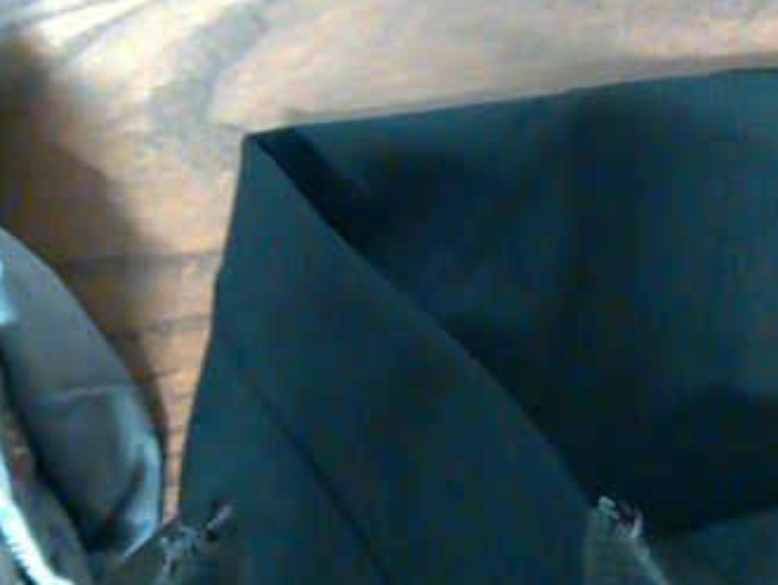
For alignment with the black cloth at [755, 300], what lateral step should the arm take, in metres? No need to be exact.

0.06 right

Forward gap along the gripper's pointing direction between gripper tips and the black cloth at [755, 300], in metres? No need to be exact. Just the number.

0.05

